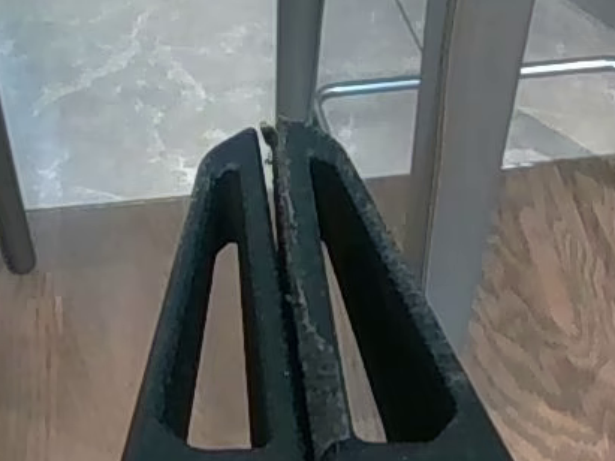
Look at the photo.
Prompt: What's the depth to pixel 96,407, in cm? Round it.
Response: 88 cm

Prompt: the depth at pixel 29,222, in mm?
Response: 1043 mm

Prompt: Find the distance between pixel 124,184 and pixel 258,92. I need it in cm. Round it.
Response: 23 cm

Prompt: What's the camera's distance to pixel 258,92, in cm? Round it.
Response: 122 cm

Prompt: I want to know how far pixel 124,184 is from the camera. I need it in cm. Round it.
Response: 109 cm

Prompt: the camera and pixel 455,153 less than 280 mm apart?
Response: No

